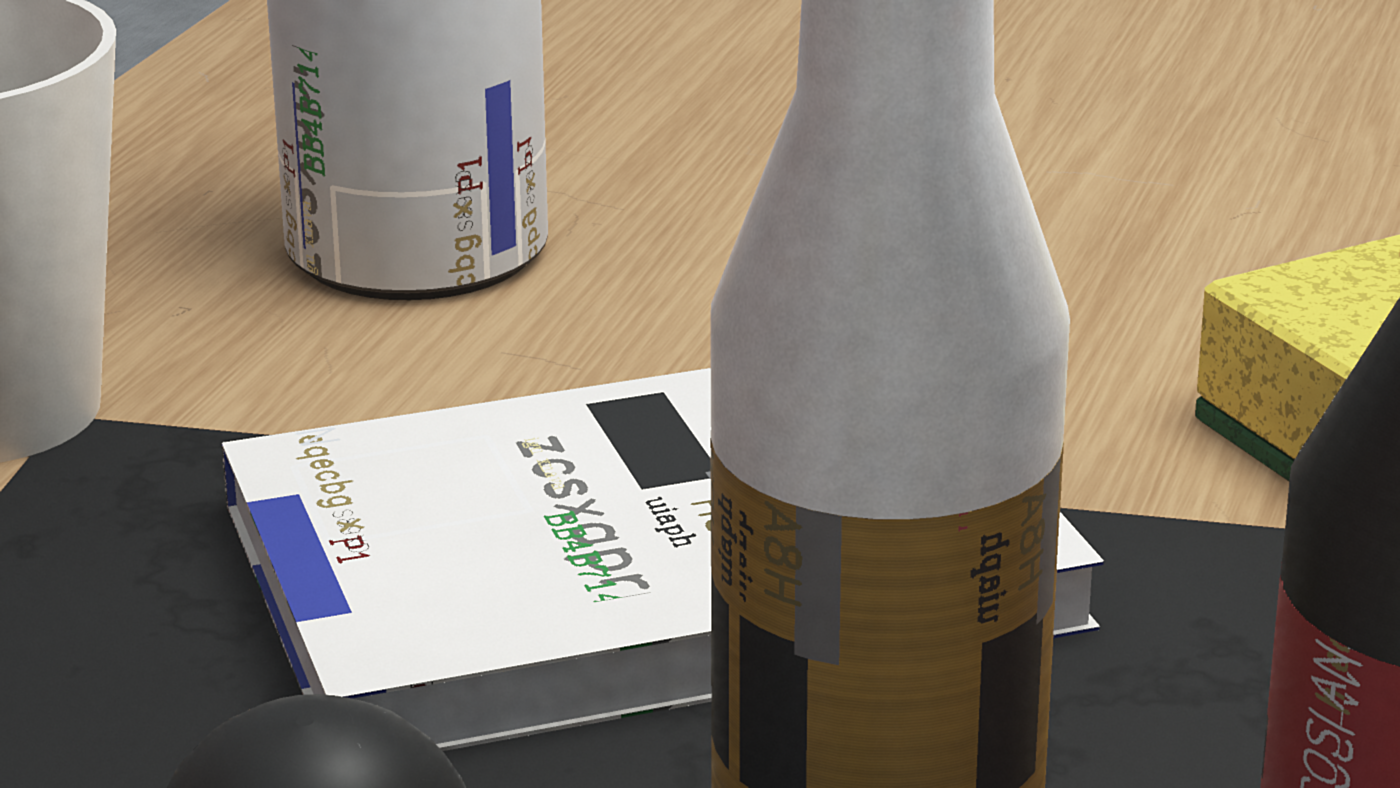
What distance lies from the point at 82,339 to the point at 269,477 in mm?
77

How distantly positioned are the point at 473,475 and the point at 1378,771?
283 millimetres

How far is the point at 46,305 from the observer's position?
2.453 feet

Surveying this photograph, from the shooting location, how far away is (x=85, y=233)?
750 millimetres

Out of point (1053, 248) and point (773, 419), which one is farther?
point (1053, 248)

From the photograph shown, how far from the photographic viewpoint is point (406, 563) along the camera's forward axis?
68.3cm

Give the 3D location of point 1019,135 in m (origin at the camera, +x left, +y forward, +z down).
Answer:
(-0.098, 0.950, -0.079)

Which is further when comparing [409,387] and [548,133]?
[548,133]

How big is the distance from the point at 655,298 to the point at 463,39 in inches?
3.55

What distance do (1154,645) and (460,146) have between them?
0.249 metres

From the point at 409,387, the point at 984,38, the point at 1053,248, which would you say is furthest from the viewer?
the point at 1053,248

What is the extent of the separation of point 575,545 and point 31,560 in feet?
0.432

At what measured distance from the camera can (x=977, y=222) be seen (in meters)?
0.491

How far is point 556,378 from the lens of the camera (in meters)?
0.803

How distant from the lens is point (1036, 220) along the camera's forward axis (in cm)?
50.7

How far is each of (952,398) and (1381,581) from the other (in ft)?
0.238

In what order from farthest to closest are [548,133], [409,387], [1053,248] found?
1. [548,133]
2. [1053,248]
3. [409,387]

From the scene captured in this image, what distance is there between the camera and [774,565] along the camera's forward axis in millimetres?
513

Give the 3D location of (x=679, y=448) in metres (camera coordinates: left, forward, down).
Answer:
(0.005, 0.730, 0.013)

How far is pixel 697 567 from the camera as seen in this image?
68.0 cm

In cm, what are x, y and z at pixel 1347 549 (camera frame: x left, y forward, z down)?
(-10.0, 47.8, 2.4)

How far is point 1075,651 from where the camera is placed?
2.238ft

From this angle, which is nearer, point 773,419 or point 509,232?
point 773,419
